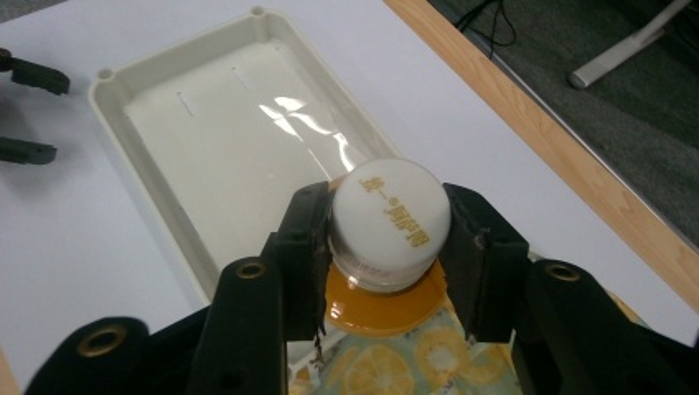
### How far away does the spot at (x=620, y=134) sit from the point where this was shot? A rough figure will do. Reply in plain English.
I'd say 1180 mm.

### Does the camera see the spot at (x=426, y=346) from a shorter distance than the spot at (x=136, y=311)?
Yes

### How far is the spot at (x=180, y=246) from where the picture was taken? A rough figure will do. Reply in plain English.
About 288 mm.

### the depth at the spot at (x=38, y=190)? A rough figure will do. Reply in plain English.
That's 323 mm.

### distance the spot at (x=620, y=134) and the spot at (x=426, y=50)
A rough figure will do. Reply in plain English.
The distance is about 1106 mm.

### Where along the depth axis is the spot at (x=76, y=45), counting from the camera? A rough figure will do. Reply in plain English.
384 mm.

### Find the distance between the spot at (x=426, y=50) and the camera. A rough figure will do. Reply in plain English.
427 mm, roughly.

